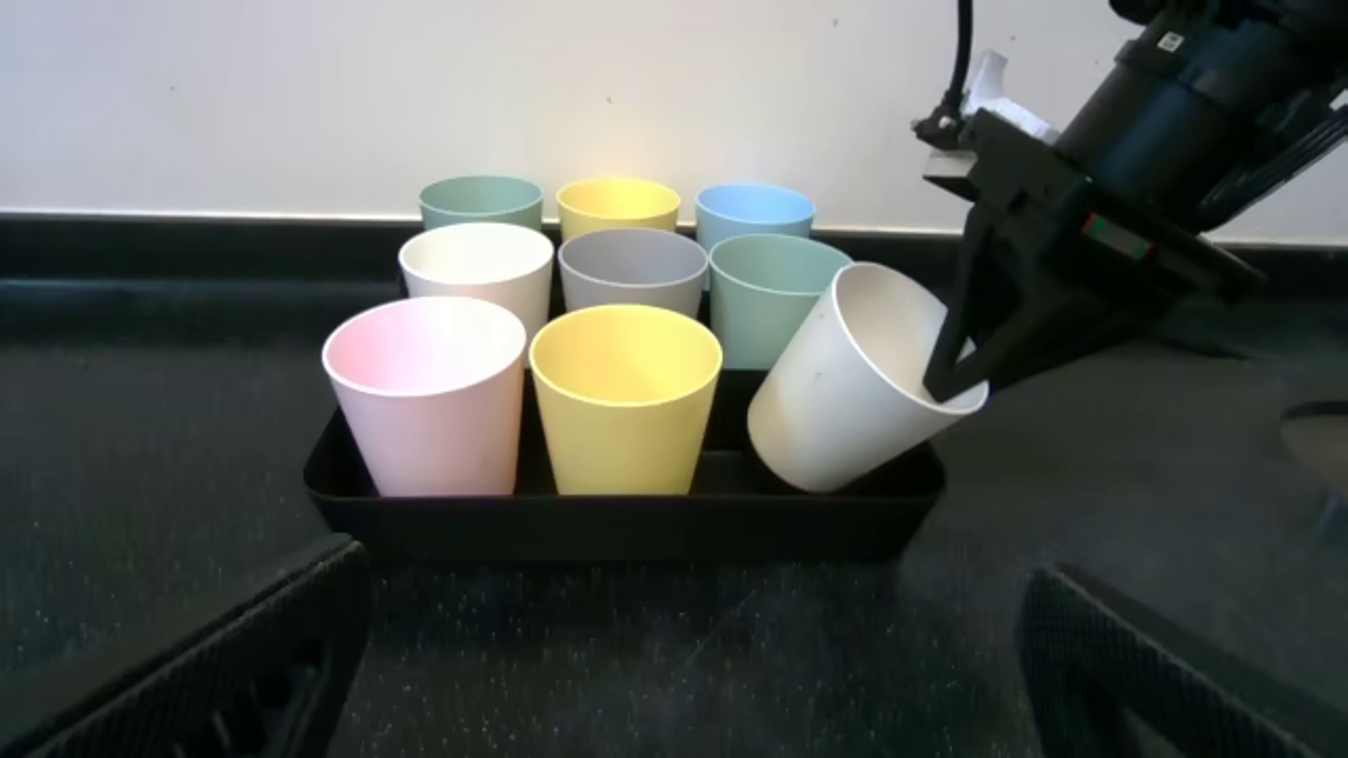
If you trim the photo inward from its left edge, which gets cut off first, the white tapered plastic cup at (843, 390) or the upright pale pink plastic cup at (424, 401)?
The upright pale pink plastic cup
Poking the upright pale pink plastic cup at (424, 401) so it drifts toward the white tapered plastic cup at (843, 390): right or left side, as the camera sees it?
Left
